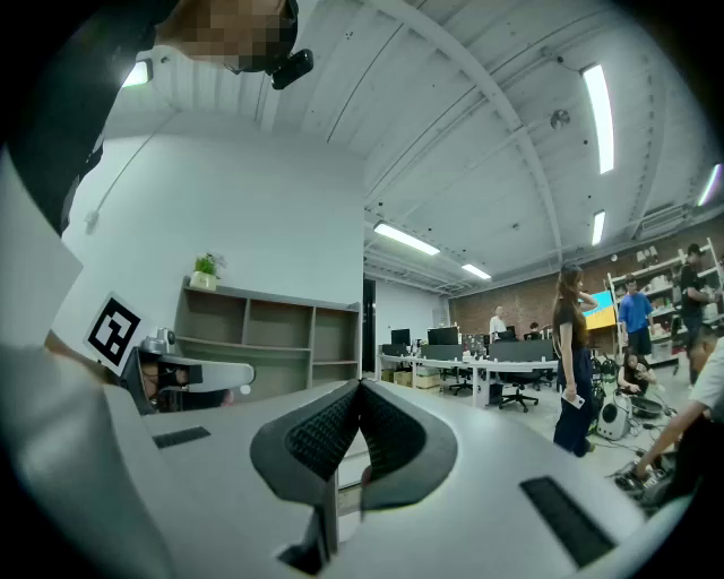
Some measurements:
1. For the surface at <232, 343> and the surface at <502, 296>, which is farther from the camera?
surface at <502, 296>
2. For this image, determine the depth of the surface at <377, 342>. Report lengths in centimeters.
402
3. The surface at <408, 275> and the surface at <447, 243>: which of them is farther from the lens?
surface at <408, 275>
